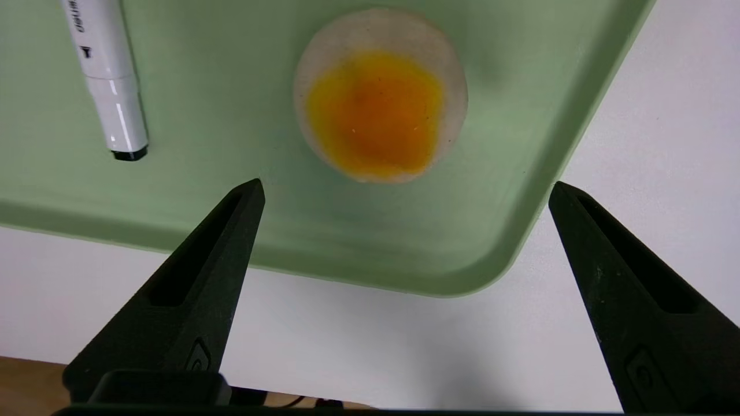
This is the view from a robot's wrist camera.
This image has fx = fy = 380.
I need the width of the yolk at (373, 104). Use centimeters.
4.8

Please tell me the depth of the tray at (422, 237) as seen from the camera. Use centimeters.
20.0

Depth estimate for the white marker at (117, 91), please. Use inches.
5.7

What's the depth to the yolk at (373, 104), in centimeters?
12.6

